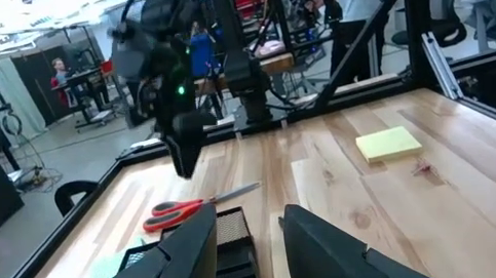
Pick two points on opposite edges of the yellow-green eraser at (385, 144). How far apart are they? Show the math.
Physical size ≈ 8.1 cm
Edge pixels: (361, 150), (414, 138)
Apparent size = √((414 − 361)² + (150 − 138)²) = 54 px
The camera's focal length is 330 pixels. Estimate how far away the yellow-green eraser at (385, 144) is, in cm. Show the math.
Depth = focal length × physical size / apparent size = 330 × 8.1 / 54 = 49.5 cm
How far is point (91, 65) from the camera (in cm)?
517.4
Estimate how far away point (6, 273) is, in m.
2.29
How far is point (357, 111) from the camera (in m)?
0.71
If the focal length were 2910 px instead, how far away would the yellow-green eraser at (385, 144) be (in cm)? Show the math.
Depth = focal length × physical size / apparent size = 2910 × 8.1 / 54 = 436.5 cm
